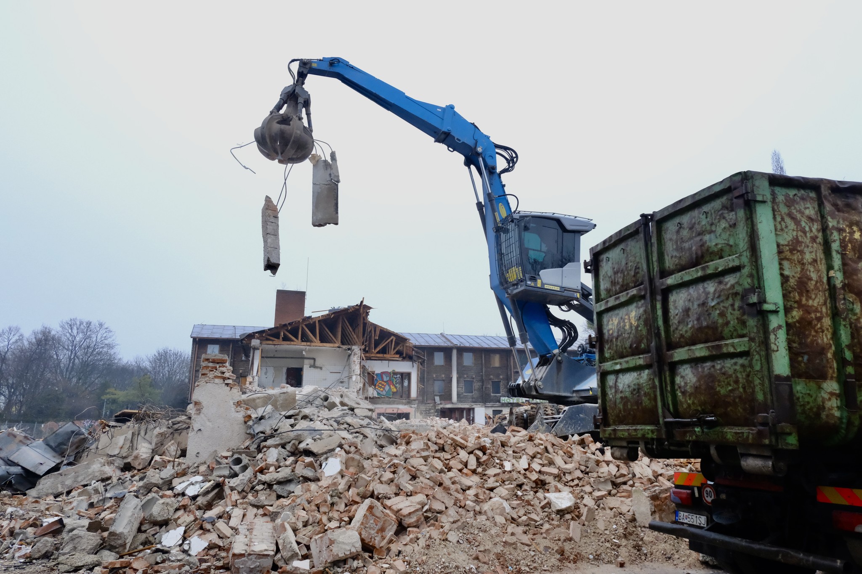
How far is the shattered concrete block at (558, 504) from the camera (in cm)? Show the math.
Edges: (546, 498), (575, 498)
Physical size ≈ 35.0 cm
Size in pixels = 575 - 546 = 29 px
Focal length ≈ 550 px
Distance from the camera = focal length · physical size / size in pixels = 550 · 35.0 / 29 = 663.8 cm
